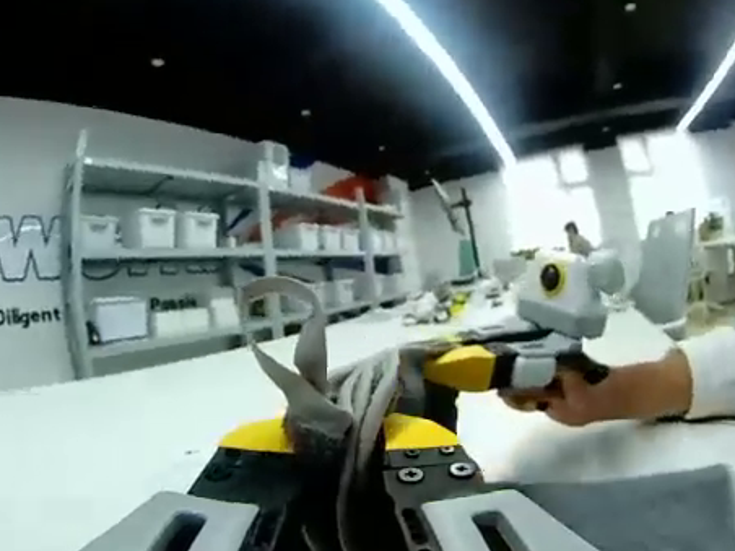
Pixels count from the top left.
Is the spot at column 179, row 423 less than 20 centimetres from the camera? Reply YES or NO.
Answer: NO
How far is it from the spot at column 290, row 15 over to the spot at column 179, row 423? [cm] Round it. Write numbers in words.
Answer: two hundred sixty centimetres
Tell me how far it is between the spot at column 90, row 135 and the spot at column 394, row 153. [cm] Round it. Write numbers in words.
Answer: four hundred two centimetres
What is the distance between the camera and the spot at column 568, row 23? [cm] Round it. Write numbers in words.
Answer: two hundred eleven centimetres
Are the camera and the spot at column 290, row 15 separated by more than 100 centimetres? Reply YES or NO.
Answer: YES
